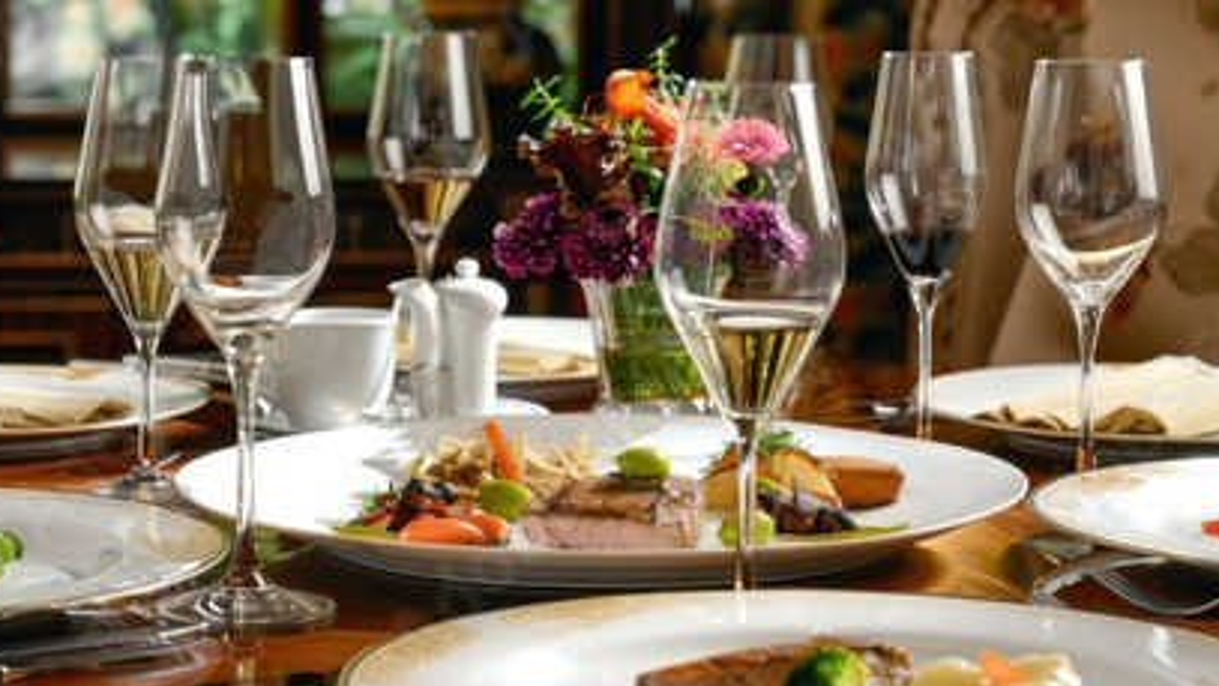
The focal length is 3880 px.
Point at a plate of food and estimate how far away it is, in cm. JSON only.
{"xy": [753, 636], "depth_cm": 135.6}
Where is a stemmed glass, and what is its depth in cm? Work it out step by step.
Pixel: (247, 277)
Endpoints: (247, 61), (247, 630)
Size in pixels = 630 − 61 = 569 px
Real size ≈ 20.7 cm
Distance = focal length × real size ÷ size in pixels = 3880 × 20.7 ÷ 569 = 141.2 cm
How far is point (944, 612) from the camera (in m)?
1.375
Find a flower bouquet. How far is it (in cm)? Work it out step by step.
Pixel: (609, 229)
Endpoints: (591, 97), (633, 408)
Size in pixels = √((633 − 591)² + (408 − 97)²) = 314 px
Real size ≈ 15.1 cm
Distance = focal length × real size ÷ size in pixels = 3880 × 15.1 ÷ 314 = 186.6 cm
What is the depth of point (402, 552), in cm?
148.8
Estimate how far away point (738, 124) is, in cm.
131.9
